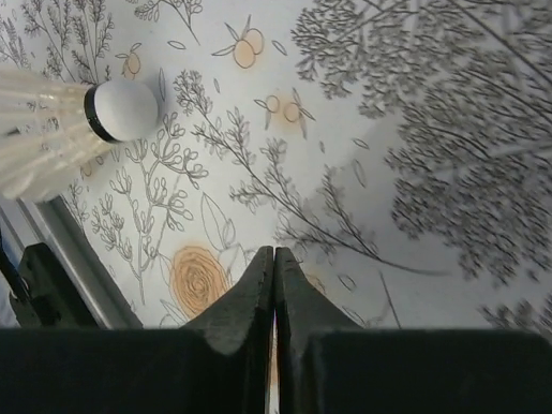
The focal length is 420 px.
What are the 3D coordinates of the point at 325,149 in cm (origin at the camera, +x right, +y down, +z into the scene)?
(1.7, -2.0, 14.4)

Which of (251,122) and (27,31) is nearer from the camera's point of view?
(251,122)

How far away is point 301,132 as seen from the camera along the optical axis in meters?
0.148

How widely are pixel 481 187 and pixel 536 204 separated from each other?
14 millimetres

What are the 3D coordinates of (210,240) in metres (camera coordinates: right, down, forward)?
(-0.029, 0.015, 0.184)

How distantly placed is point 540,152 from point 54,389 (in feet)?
0.389

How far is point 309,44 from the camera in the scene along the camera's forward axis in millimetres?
141

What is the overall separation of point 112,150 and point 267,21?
11.1cm

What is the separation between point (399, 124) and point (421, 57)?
20mm

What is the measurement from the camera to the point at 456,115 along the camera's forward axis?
118mm

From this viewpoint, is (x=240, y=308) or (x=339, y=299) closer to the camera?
(x=240, y=308)

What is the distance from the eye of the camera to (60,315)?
263 millimetres

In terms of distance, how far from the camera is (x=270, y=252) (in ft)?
0.457

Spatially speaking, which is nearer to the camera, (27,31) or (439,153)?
(439,153)

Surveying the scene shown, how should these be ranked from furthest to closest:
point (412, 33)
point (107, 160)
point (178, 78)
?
point (107, 160)
point (178, 78)
point (412, 33)

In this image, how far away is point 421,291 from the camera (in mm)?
133

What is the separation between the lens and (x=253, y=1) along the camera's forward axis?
0.493 feet

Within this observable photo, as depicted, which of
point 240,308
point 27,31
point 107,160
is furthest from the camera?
point 27,31

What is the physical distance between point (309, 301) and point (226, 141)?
0.093 m

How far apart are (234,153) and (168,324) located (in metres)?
0.099

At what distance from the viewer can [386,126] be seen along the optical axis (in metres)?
0.131

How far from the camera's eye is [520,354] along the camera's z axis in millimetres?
33

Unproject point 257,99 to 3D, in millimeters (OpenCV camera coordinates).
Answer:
(-7, -40, 157)
